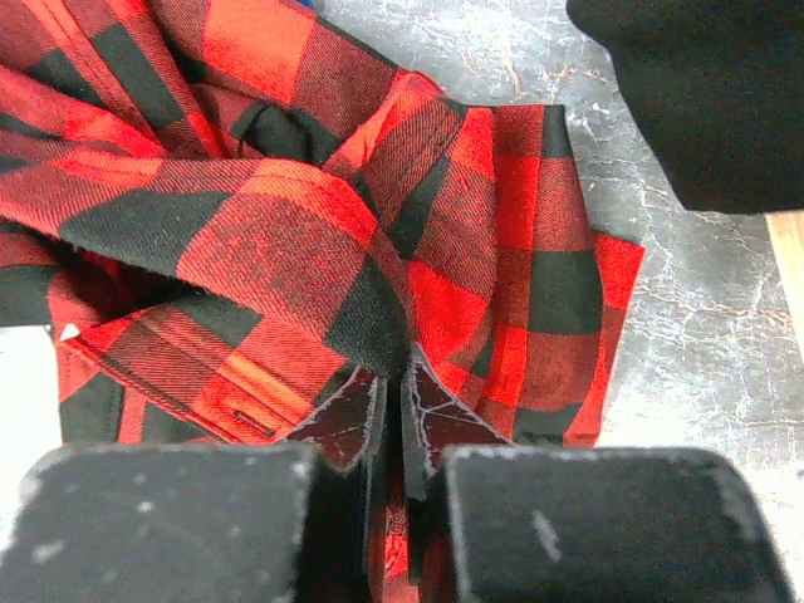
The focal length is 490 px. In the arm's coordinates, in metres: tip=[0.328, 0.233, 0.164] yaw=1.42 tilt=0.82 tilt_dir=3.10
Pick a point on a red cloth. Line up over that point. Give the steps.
Red cloth: pixel (255, 207)
Spot straight below the gripper: (425, 313)
Error right in the image ≈ -0.029 m
Error up in the image ≈ 0.041 m
Image right, in the arm's axes = (cos(yaw), sin(yaw)) = (cos(1.42), sin(1.42)) = (0.150, 0.989)
Image up, in the arm's axes = (-sin(yaw), cos(yaw)) = (-0.989, 0.150)
Move = error right × image right + error up × image up = -0.029 × (0.150, 0.989) + 0.041 × (-0.989, 0.150) = (-0.045, -0.023) m
New position = tip + move = (0.328, 0.233) + (-0.045, -0.023) = (0.283, 0.210) m
Length of the move = √((-0.045)² + (-0.023)²) = 0.051 m
Lined up before the move (within 0.02 m)? 0.051 ≥ 0.02, so no
